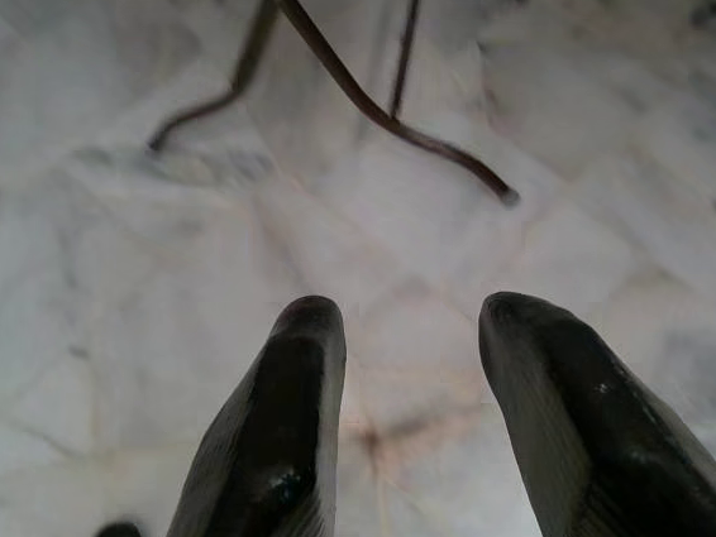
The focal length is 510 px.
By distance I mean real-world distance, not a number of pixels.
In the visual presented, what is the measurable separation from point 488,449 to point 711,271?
48.1cm

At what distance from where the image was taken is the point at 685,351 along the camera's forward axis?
0.770 meters

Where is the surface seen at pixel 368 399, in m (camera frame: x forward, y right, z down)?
(0.721, 0.015, 0.188)

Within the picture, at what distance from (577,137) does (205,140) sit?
2.200 feet

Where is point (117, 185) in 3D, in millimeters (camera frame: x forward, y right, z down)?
(921, -437, -151)

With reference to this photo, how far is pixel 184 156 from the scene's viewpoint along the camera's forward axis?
934 mm

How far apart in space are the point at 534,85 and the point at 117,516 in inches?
38.33

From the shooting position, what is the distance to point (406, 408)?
71.0 centimetres

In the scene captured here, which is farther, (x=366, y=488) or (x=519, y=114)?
(x=519, y=114)

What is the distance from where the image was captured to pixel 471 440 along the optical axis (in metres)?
0.684

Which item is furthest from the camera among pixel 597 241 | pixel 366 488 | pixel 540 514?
pixel 597 241

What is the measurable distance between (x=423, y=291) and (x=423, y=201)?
0.163 m

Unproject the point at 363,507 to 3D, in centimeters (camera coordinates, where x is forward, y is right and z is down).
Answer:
(65.8, 0.7, 31.3)

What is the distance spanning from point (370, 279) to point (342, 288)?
47 millimetres

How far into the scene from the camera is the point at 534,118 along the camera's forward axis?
912mm

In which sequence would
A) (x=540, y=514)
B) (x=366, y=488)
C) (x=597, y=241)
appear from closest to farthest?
(x=540, y=514)
(x=366, y=488)
(x=597, y=241)

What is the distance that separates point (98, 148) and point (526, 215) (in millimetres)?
793

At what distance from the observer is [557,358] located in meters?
0.069

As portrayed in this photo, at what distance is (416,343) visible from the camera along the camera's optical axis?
2.496 feet

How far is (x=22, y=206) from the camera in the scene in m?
0.920

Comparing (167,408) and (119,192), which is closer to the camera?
(167,408)

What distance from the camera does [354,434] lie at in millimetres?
700
